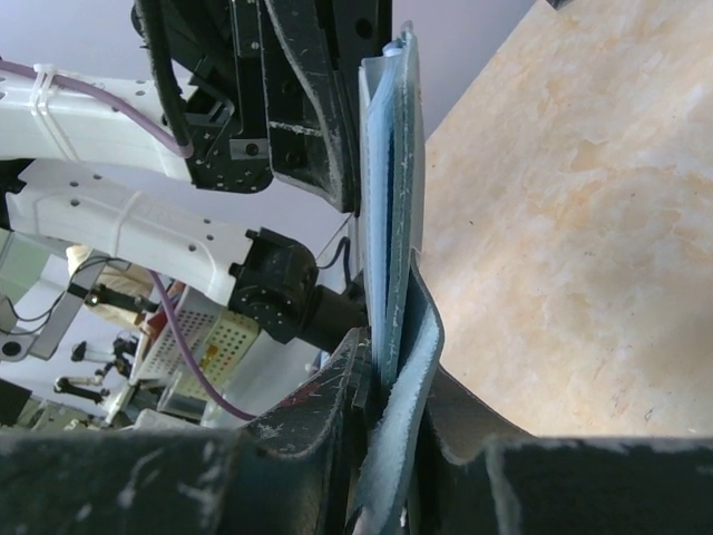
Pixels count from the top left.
- how far away is the spot at pixel (577,145) from the camera in this shot
- Approx. 36.1 cm
- how far away is the spot at pixel (682,513) from the camera in this shot
- Approx. 2.9 cm
- how far away is the spot at pixel (479,225) from the camera in this shot
- Approx. 43.4 cm
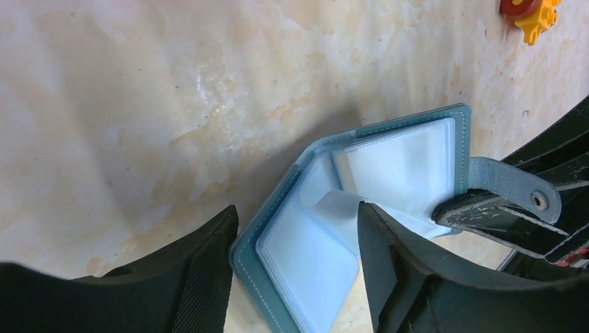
- how far away is the spot at pixel (51,32) from the camera in this shot
- Approx. 10.7 cm
- how far away is the spot at pixel (218,68) from the camera in this shot
- Approx. 14.2 cm
- how far away is the spot at pixel (547,157) from the camera in this shot
- Approx. 18.5 cm
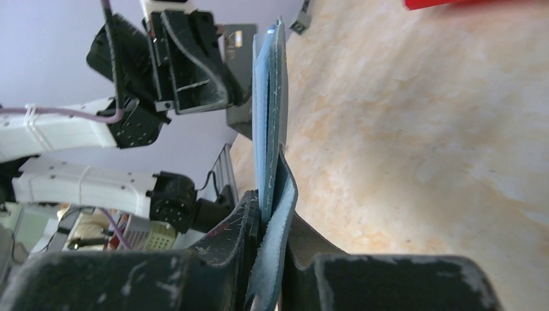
- how far away is the spot at pixel (57,139) from the camera in this shot
- Approx. 38.4 cm
- how far away is the spot at pixel (476,183) from the camera in this shot
- Approx. 18.0 cm
- how far away is the spot at pixel (410,28) from the camera in this shot
- Approx. 29.5 cm
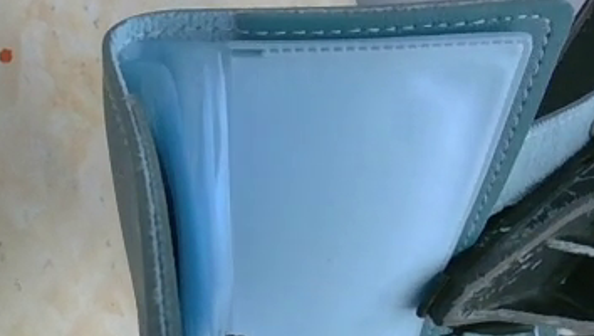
- how far away is the spot at pixel (88,200) from the camera in this shot
- Approx. 28.0 cm
- how far away is the spot at pixel (356,316) from the camera in this shot
- Approx. 16.5 cm
- how far away is the spot at pixel (57,39) from the camera in this shot
- Approx. 28.0 cm
